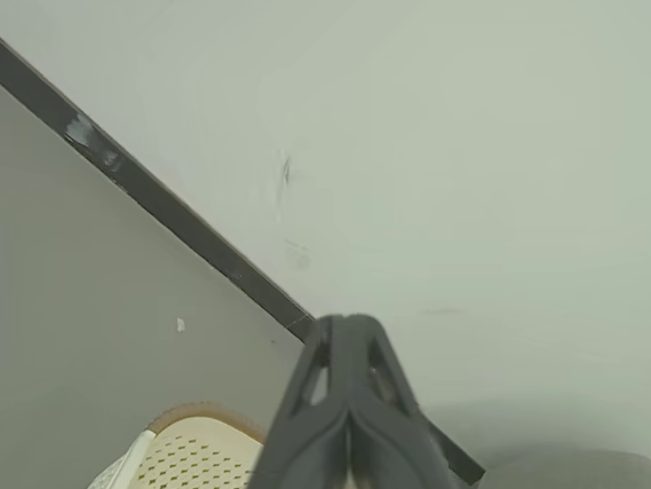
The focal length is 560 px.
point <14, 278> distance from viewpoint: 531 millimetres
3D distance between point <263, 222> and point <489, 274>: 277 millimetres
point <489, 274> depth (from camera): 653 millimetres
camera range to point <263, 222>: 681 millimetres
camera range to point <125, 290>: 615 millimetres
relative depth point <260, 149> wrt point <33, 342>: 99 millimetres
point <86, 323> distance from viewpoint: 563 millimetres
